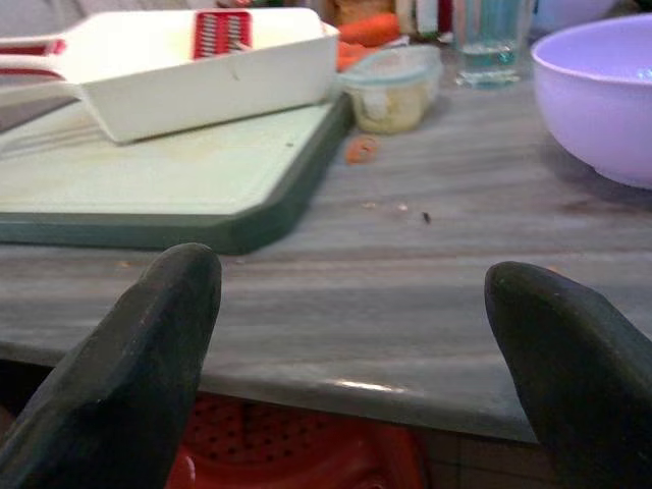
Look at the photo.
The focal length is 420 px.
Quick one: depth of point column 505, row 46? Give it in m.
approximately 0.371 m
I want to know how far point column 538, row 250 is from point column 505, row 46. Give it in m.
approximately 0.269 m
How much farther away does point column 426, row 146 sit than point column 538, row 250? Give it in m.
approximately 0.106 m
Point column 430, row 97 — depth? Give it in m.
approximately 0.307 m
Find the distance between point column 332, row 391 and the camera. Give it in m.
approximately 0.145 m
